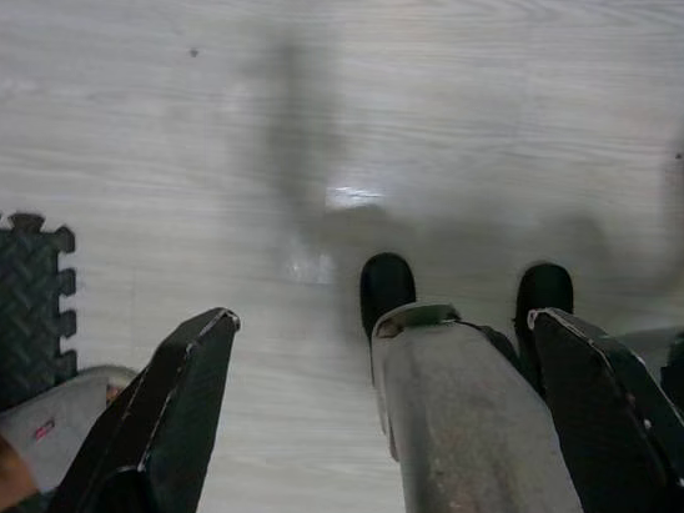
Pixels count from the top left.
Estimate the distance from the camera to the spot at column 28, row 318.
About 659 millimeters.
How far does the camera sit from the pale wood floor at column 447, row 99?
About 625 millimeters.
Between the pale wood floor at column 447, row 99 and the spot at column 448, row 20, how far is it?
About 93 millimeters.
How far does the dark foam mat tile at column 3, row 308 lie from the point of view of this shot?
About 655 millimeters.
Which is closer to where the photo was taken from, the spot at column 591, row 370 or the spot at column 448, row 20?
The spot at column 591, row 370.
what is distance of the spot at column 494, row 142 to the camera
About 634 millimeters.
